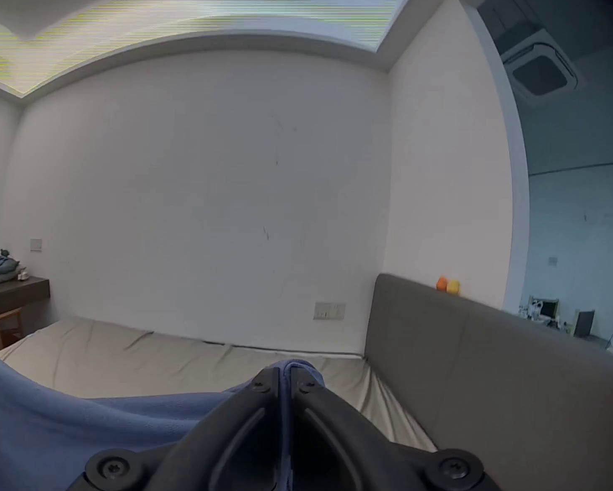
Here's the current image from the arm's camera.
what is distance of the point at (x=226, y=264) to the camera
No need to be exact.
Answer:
I'd say 123 cm.
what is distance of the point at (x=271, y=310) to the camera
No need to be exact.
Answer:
I'd say 127 cm.
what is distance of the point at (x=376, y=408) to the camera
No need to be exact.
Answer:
I'd say 79 cm.
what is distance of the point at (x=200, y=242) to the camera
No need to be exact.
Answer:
I'd say 121 cm.
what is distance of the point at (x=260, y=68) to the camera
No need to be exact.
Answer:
I'd say 124 cm.
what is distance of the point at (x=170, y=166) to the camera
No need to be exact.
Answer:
I'd say 117 cm.
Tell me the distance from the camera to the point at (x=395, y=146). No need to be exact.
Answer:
Looks like 130 cm.
